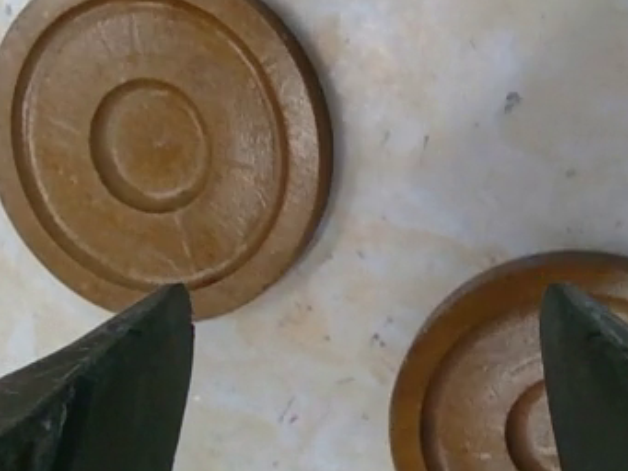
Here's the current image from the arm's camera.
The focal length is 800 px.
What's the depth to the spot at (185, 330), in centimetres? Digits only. 14.6
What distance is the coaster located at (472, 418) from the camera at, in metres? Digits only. 0.234
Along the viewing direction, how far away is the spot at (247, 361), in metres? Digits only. 0.263
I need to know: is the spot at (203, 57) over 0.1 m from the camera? Yes.
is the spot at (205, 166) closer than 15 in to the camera Yes.
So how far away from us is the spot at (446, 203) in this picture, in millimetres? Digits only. 227
